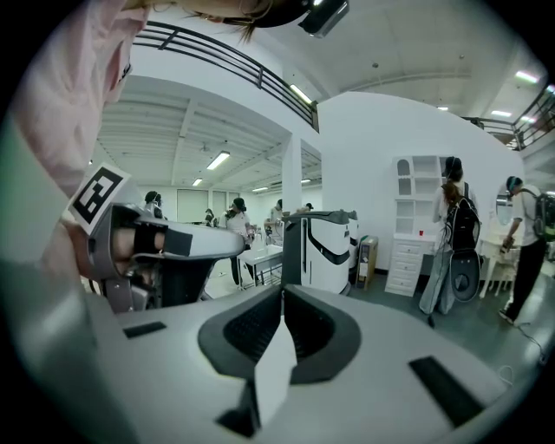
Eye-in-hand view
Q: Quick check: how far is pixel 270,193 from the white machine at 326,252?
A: 4.67 metres.
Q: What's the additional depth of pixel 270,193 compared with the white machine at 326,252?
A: 4.36 metres.
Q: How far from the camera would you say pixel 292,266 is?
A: 1.34 metres.
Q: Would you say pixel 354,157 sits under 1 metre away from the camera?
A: No.
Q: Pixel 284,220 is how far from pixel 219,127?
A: 2.01 metres.
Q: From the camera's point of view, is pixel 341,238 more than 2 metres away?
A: No.
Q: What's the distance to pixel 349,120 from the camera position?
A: 2.00 metres.
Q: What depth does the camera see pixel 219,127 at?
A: 1.86 metres.
